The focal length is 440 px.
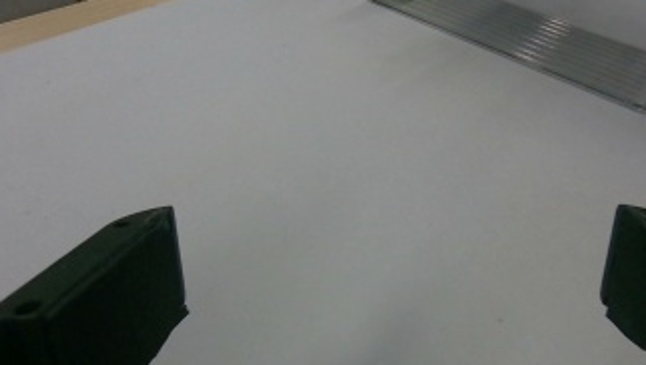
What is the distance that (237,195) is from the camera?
22.9cm

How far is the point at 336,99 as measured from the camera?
0.29 metres

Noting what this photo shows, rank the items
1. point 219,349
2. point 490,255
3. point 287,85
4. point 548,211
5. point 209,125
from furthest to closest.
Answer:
1. point 287,85
2. point 209,125
3. point 548,211
4. point 490,255
5. point 219,349

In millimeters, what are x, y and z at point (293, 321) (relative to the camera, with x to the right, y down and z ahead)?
(-12, 57, 180)

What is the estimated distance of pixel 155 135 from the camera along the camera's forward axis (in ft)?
0.86

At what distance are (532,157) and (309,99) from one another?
0.14m

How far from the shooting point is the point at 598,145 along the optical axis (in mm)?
263

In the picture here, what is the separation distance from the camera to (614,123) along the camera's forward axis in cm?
27.9

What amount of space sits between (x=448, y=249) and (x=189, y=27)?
0.890 feet

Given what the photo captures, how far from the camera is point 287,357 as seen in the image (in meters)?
0.17

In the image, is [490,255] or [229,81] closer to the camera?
[490,255]

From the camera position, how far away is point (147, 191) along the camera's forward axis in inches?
9.07

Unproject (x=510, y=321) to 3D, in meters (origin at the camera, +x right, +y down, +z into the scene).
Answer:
(0.080, 0.060, 0.180)

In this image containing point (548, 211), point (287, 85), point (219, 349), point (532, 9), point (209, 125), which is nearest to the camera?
point (219, 349)

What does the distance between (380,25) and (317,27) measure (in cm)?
5.3

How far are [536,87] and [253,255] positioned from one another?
0.24 meters

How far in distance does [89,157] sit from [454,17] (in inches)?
12.06

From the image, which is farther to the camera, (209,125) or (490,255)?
(209,125)

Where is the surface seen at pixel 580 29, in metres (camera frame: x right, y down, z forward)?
(0.229, -0.136, 0.369)

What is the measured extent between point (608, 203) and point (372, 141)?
13.8 centimetres

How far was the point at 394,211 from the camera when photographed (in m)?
0.22

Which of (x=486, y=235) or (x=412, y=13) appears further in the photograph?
(x=412, y=13)

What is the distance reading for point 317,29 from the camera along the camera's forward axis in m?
0.36
